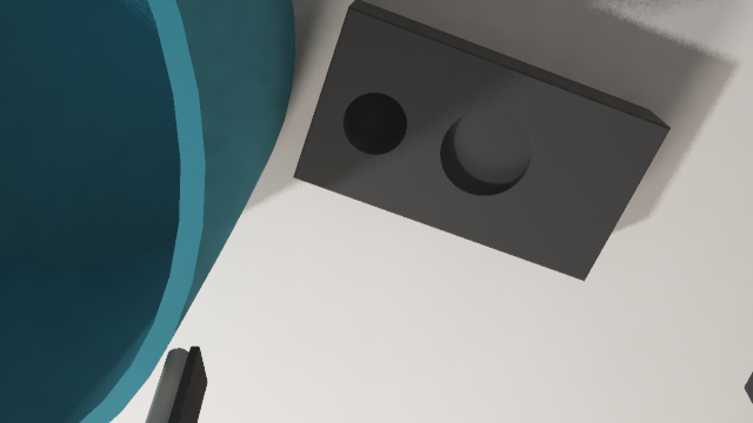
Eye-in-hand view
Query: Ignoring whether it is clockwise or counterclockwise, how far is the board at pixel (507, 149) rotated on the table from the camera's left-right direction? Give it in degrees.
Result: 20°.
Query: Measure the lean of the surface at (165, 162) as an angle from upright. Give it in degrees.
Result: 90°.
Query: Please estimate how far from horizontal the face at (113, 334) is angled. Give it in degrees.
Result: 88°.
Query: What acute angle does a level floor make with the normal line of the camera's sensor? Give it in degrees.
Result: 66°.
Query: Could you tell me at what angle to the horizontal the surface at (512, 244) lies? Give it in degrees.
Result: 0°.
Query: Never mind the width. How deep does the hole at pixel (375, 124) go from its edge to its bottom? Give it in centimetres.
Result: 1 cm.
